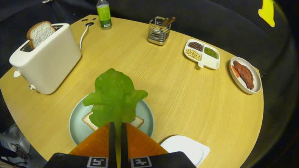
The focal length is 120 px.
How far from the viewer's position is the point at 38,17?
0.53m

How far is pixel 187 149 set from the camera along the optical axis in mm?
252

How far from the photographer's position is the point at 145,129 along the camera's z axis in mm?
270

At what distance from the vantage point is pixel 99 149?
0.268 feet

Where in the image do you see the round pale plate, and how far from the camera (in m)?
[77,123], 0.246 m

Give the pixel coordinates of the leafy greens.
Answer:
[115,97]

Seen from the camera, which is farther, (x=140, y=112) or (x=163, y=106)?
(x=163, y=106)

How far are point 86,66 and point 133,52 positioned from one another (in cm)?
18.5

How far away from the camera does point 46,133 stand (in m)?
0.22

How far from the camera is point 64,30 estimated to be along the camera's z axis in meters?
0.25

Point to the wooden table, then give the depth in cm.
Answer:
(196,105), 33.6 cm

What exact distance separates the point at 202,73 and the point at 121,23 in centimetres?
52.5

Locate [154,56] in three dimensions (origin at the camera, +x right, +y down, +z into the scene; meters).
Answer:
(0.021, -0.117, 0.448)

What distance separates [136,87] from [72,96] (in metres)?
0.19

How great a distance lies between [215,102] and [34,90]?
600 mm

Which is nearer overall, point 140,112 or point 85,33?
point 140,112

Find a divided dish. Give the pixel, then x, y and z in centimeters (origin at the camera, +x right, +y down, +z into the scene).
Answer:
(202,53), at (21.6, -12.6, 44.5)

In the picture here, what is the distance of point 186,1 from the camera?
0.45 meters

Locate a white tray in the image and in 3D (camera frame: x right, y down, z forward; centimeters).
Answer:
(186, 148), at (9.9, 17.8, 25.5)

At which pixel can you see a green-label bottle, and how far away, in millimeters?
(103, 12), 455 millimeters

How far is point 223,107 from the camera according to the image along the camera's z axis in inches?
13.10

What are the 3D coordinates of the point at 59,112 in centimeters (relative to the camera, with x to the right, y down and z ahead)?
(-24.2, 10.0, 26.9)

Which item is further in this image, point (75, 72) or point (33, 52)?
point (75, 72)
